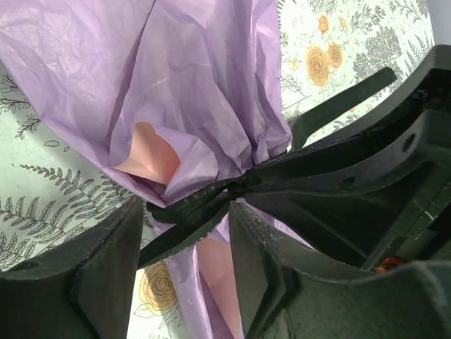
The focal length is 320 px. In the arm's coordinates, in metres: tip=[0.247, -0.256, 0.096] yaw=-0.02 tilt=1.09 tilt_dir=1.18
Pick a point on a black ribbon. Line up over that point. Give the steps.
Black ribbon: at (196, 213)
Where the gripper would land: (118, 206)
Offset right in the picture ≈ 0.025 m
Offset up in the picture ≈ -0.003 m
Picture right, in the arm's axes = (cos(yaw), sin(yaw)) = (cos(-0.02), sin(-0.02)) = (1.000, -0.020)
Picture up, in the arm's axes = (-sin(yaw), cos(yaw)) = (0.020, 1.000)
Move = offset right × picture right + offset up × picture up = 0.025 × (1.000, -0.020) + (-0.003) × (0.020, 1.000) = (0.025, -0.004) m
New position = tip + move = (0.247, -0.256) + (0.025, -0.004) = (0.272, -0.260) m
Distance to move = √(0.025² + (-0.004)²) = 0.025 m
Lined up already (within 0.02 m)? 0.025 ≥ 0.02, so no
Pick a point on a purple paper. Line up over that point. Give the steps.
Purple paper: at (121, 58)
Where the gripper would land: (118, 206)
Offset right in the picture ≈ -0.010 m
Offset up in the picture ≈ 0.095 m
Picture right, in the arm's axes = (cos(yaw), sin(yaw)) = (cos(-0.02), sin(-0.02)) = (1.000, -0.020)
Picture up, in the arm's axes = (-sin(yaw), cos(yaw)) = (0.020, 1.000)
Move = offset right × picture right + offset up × picture up = -0.010 × (1.000, -0.020) + 0.095 × (0.020, 1.000) = (-0.008, 0.095) m
New position = tip + move = (0.247, -0.256) + (-0.008, 0.095) = (0.239, -0.161) m
Distance to move = √((-0.008)² + 0.095²) = 0.095 m
Lined up already (within 0.02 m)? 0.095 ≥ 0.02, so no
